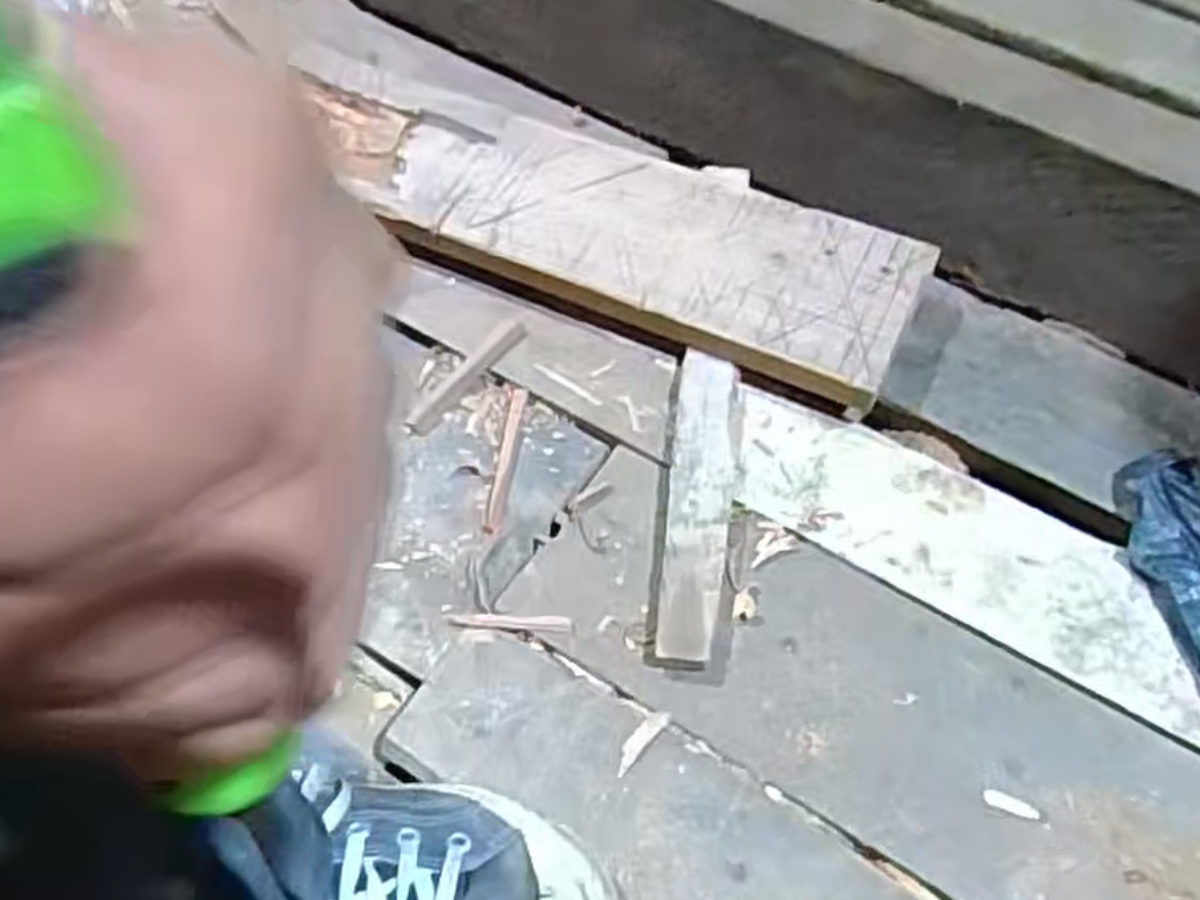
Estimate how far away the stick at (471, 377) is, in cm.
62.8
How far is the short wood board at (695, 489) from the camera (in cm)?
56.8
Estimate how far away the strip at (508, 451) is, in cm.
59.9
